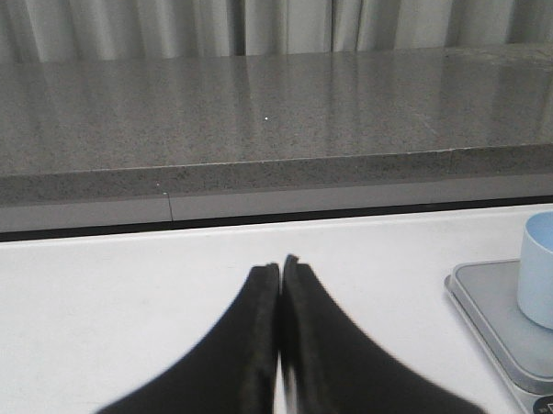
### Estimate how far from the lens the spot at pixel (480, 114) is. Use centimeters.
Its depth is about 68.9 centimeters.

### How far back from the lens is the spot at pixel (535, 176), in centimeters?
Close to 62.7 centimeters.

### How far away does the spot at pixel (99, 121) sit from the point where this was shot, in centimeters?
Roughly 71.2 centimeters.

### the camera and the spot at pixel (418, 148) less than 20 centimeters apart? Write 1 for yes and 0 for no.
0

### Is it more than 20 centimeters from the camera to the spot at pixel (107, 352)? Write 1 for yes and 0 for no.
1

